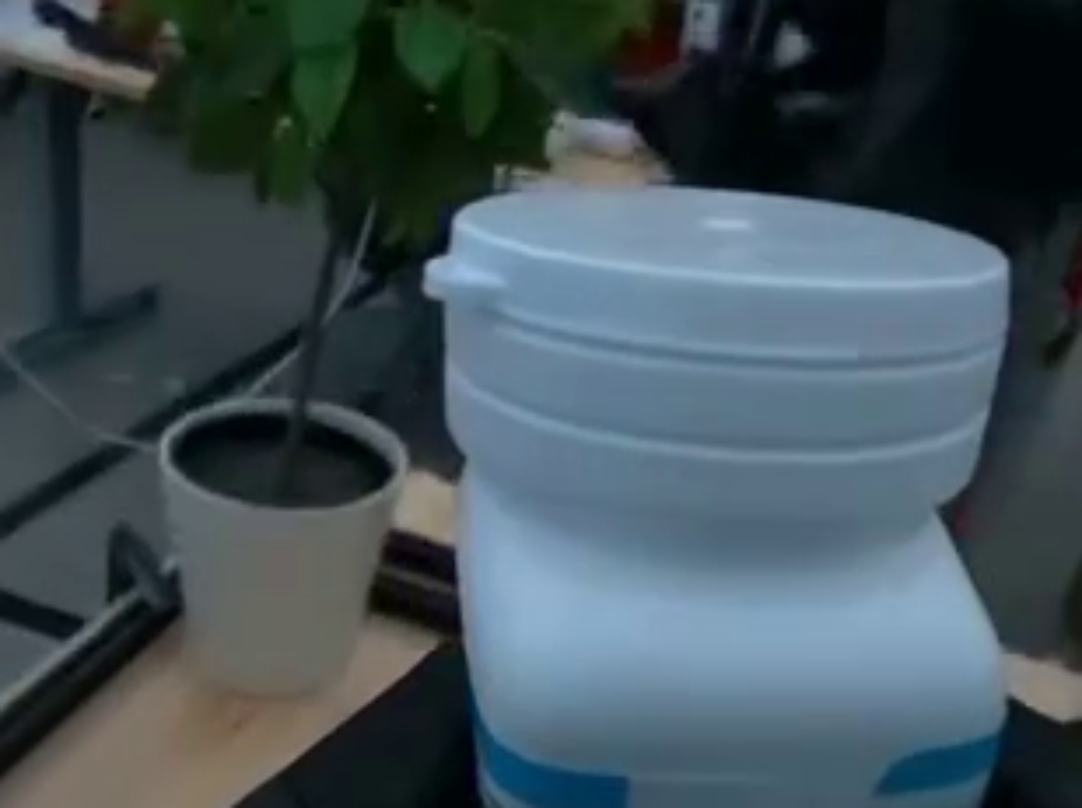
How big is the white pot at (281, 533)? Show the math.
True span ≈ 17.3 cm
Edge pixels: (283, 400), (283, 694)
Span in the image = 694 − 400 = 294 px
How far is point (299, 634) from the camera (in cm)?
64.1
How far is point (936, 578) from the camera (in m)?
0.078
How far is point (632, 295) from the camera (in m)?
0.069
